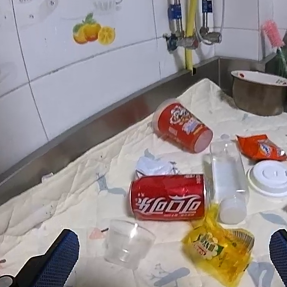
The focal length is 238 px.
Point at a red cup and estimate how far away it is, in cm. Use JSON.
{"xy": [182, 126], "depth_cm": 47.4}
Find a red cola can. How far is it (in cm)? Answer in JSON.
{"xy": [168, 201], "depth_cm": 32.1}
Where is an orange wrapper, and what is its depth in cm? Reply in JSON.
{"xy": [260, 148], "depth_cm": 42.7}
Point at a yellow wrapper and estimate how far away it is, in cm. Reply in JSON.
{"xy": [220, 247], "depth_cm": 24.6}
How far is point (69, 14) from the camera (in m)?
0.310
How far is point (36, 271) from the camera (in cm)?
7.4
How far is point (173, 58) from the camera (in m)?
0.589
